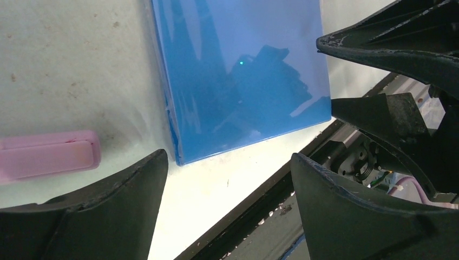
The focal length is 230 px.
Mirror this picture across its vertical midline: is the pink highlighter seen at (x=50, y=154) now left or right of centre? right
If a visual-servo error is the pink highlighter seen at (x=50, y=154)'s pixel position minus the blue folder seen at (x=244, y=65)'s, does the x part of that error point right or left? left
